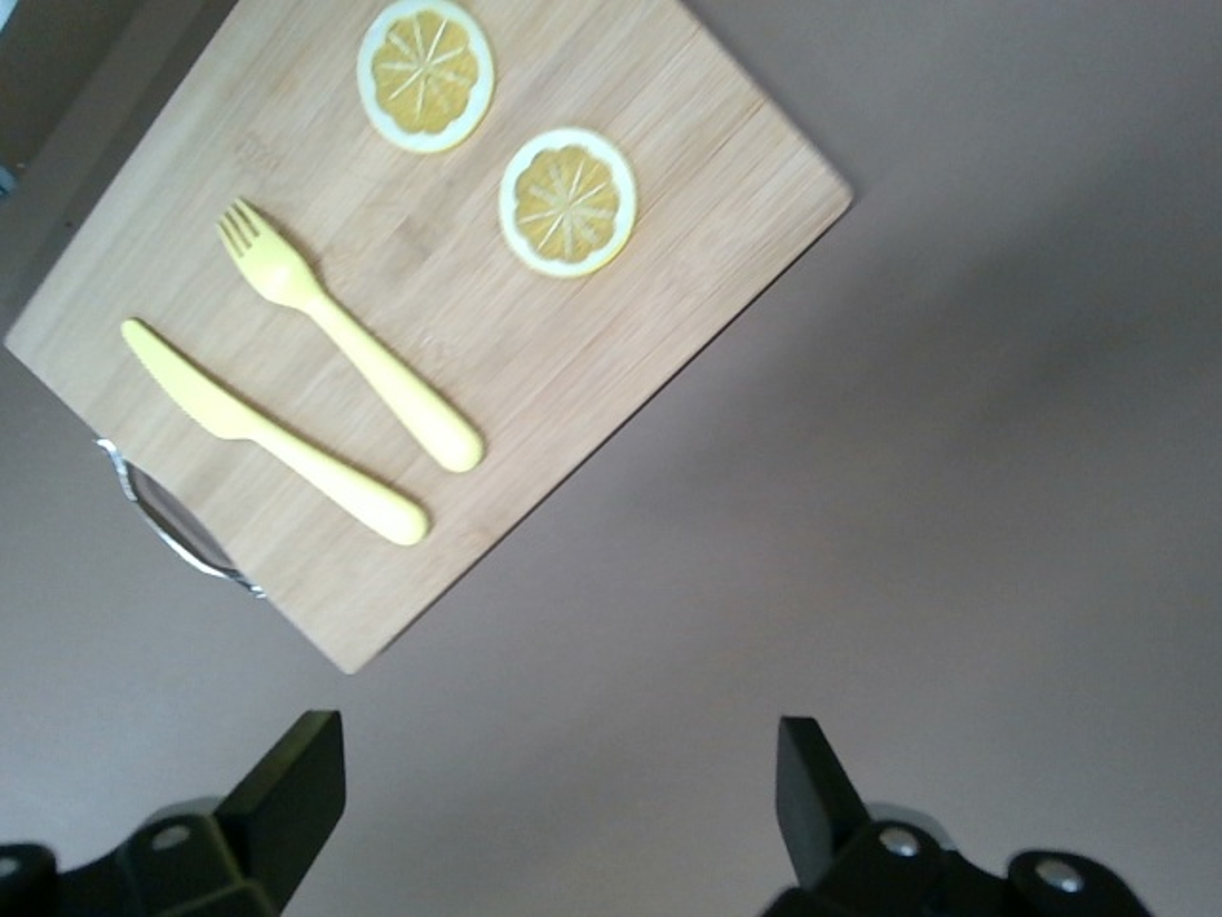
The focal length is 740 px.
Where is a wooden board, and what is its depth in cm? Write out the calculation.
Pixel: (548, 362)
Edge pixels: (214, 39), (600, 442)
Span in the image = sqrt((600 - 214)**2 + (442 - 39)**2) = 558 px
Actual span ~ 23.9 cm
Distance = focal length * actual span / span in the image = 740 * 23.9 / 558 = 31.7 cm
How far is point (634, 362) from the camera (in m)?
0.322
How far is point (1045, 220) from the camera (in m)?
0.300
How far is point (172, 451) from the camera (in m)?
0.360
